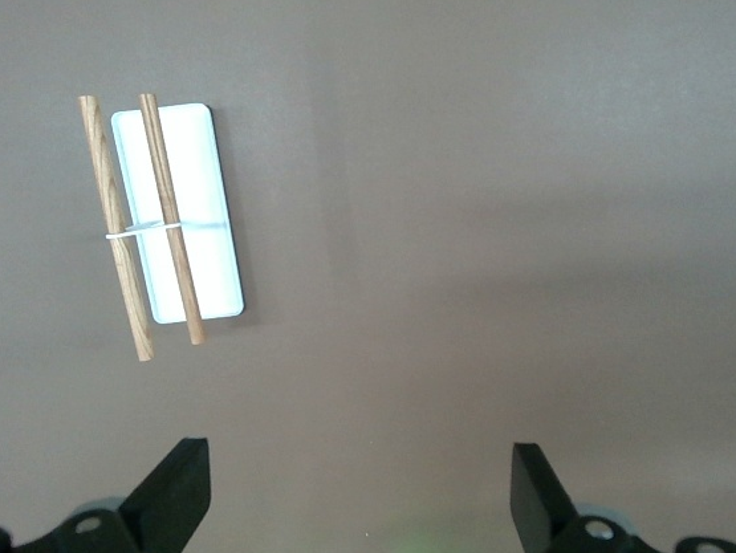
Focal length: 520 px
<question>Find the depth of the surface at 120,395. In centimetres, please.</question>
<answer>64.9</answer>
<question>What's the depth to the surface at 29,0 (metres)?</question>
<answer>0.551</answer>
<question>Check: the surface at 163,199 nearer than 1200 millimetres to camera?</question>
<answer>Yes.</answer>
